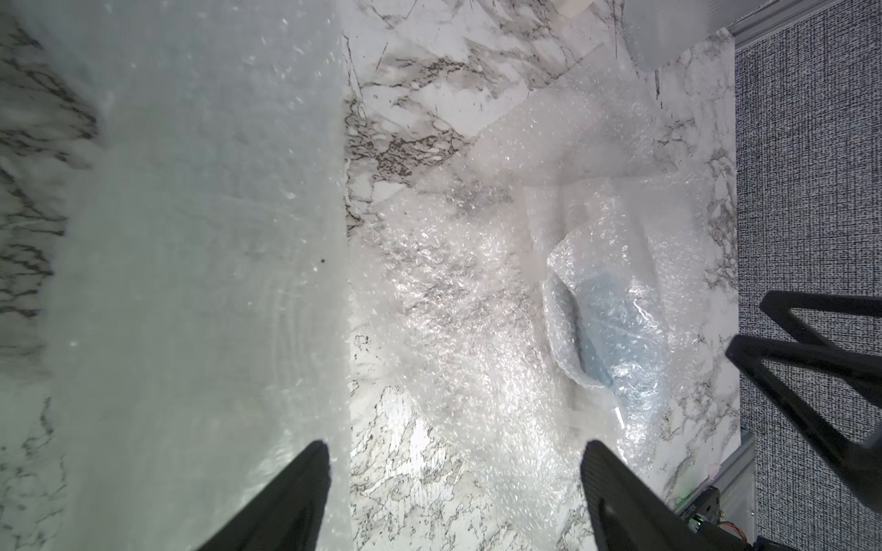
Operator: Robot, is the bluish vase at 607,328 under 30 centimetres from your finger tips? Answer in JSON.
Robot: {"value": true}
